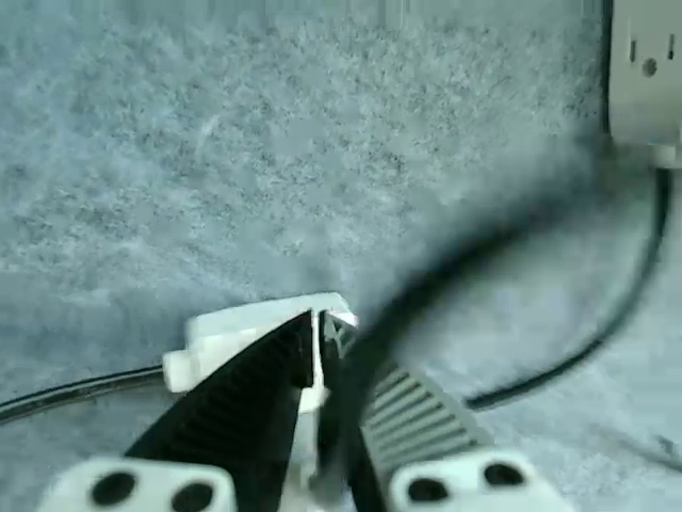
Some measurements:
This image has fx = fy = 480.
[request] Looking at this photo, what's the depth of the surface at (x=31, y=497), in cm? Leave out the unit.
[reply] 14.9
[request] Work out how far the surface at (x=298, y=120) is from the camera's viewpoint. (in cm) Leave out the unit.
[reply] 13.8
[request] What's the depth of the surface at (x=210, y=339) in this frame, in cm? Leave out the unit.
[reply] 12.9
